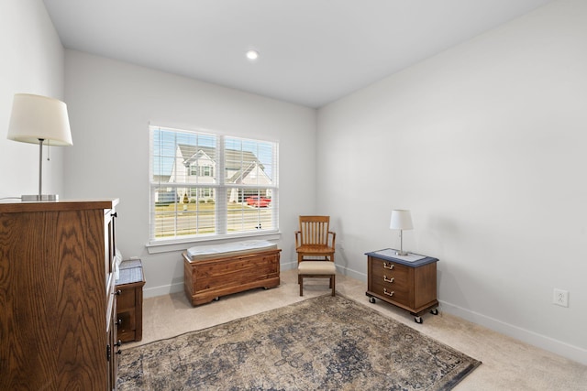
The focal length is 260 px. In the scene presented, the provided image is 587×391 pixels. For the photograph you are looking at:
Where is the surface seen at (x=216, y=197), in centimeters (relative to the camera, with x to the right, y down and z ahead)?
(-110, 3, 369)

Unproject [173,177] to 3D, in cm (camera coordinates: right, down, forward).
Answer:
(-155, -24, 333)

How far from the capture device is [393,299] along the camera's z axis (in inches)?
108

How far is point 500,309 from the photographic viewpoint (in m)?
2.39

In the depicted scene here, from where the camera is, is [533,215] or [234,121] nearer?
[533,215]

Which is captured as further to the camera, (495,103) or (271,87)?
(271,87)

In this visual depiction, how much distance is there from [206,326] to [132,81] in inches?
113

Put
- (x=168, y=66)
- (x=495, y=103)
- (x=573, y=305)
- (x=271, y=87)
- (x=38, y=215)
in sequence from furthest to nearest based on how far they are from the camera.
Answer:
(x=271, y=87) → (x=168, y=66) → (x=495, y=103) → (x=573, y=305) → (x=38, y=215)

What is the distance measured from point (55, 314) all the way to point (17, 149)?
1314 mm

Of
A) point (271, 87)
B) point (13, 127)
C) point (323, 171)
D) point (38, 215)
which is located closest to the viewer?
point (38, 215)

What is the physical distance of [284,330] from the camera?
2.40 metres

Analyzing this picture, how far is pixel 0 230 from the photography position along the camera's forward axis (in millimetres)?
884

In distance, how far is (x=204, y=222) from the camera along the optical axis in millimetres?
3570

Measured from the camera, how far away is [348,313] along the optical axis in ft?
8.95

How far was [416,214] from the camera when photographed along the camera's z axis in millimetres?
3061

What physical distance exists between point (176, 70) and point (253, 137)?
130 centimetres

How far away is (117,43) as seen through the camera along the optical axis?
2607mm

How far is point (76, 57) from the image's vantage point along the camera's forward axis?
108 inches

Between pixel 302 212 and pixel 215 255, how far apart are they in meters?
1.83

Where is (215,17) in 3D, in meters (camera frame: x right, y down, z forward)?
(-0.68, -1.55, 2.24)

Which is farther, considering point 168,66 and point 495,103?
point 168,66

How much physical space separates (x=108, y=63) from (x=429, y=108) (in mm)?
3658

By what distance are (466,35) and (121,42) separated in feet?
11.2
